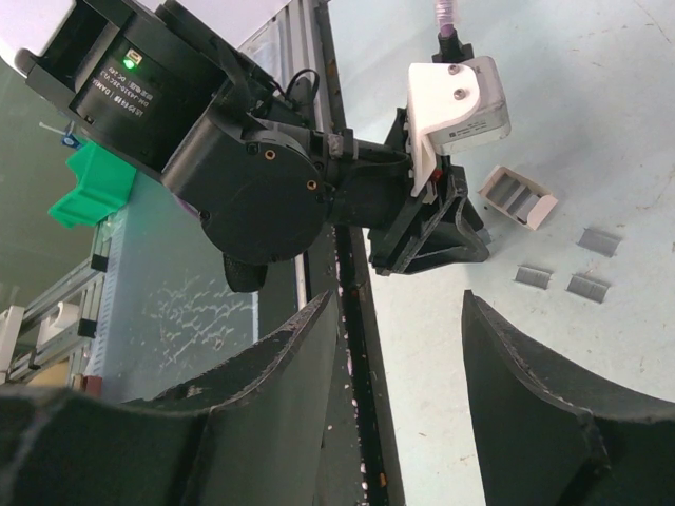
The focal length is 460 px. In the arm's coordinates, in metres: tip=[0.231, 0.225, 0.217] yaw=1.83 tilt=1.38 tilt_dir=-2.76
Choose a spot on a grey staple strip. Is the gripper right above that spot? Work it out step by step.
Grey staple strip: at (586, 287)
Spot straight below the gripper: (566, 389)
Gap right in the picture ≈ 0.025 m
Gap up in the picture ≈ 0.069 m
Picture right, in the arm's axes = (cos(yaw), sin(yaw)) = (cos(1.83), sin(1.83)) = (-0.256, 0.967)
Picture up, in the arm's axes = (-sin(yaw), cos(yaw)) = (-0.967, -0.256)
Move = gap right × picture right + gap up × picture up = 0.025 × (-0.256, 0.967) + 0.069 × (-0.967, -0.256) = (-0.073, 0.007) m
New position = tip + move = (0.231, 0.225) + (-0.073, 0.007) = (0.158, 0.232) m
Distance to move = √((-0.073)² + 0.007²) = 0.073 m
Lined up (within 0.02 m)? 0.073 ≥ 0.02, so no
